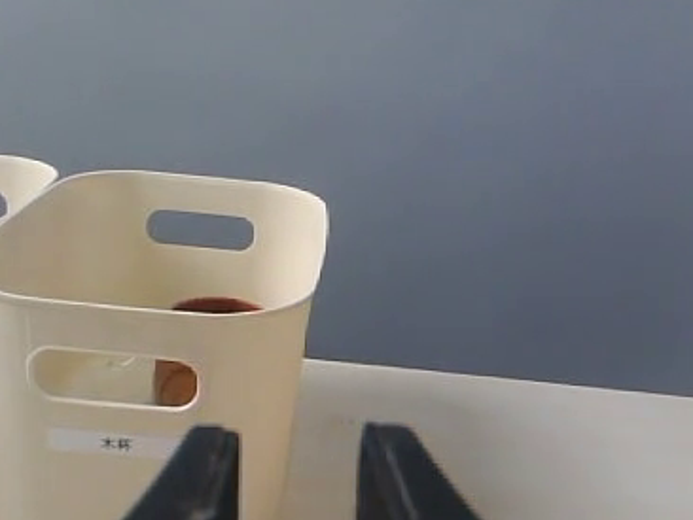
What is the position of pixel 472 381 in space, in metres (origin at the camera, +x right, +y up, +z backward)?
(0.095, -0.092, -0.716)

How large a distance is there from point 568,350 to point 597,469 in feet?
1.466

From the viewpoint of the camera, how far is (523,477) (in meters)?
0.593

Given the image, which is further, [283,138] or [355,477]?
[283,138]

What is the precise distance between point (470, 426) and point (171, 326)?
29.6 centimetres

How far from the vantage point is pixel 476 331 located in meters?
1.039

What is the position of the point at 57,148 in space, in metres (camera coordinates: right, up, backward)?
(-0.306, 0.119, -0.978)

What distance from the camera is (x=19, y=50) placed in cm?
94.3

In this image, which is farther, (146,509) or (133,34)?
(133,34)

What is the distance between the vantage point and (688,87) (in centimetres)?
94.2

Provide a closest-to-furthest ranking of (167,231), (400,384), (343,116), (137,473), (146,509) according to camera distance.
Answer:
(146,509) < (137,473) < (400,384) < (167,231) < (343,116)

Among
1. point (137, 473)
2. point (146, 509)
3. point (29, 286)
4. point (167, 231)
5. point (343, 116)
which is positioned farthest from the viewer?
point (343, 116)

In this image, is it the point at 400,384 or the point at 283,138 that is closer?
the point at 400,384

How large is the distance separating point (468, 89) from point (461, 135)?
0.154ft

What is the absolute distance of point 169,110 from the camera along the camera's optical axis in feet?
3.151

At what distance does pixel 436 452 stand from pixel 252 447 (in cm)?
18.7

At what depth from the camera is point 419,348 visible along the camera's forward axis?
1049mm

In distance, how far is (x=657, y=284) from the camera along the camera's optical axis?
1.017 m

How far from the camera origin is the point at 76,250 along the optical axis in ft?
2.003

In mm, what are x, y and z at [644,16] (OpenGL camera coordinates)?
(288, 237, -918)

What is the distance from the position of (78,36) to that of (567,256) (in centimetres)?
55.8

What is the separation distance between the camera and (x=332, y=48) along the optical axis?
93.4 centimetres

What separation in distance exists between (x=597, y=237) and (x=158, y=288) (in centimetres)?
52.1
